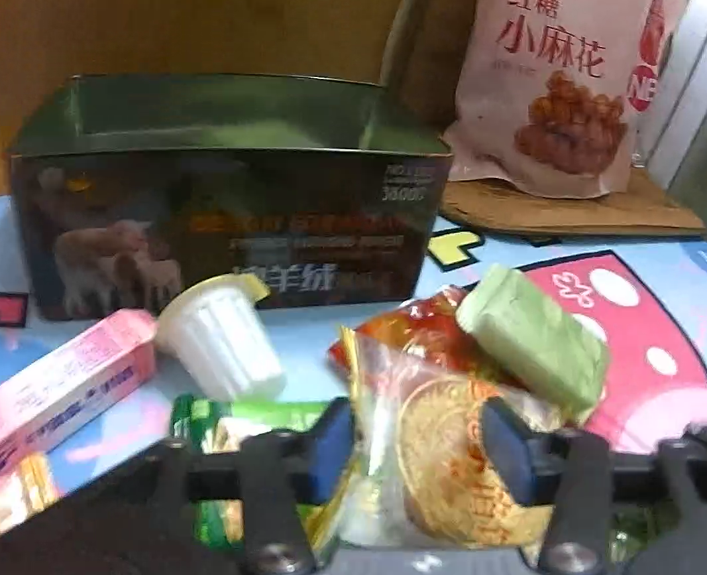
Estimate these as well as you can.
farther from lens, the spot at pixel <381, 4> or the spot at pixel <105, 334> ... The spot at pixel <381, 4>
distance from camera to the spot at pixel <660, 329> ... 28.7 cm
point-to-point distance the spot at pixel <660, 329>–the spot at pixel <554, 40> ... 23.5 cm
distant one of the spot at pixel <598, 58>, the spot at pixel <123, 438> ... The spot at pixel <598, 58>
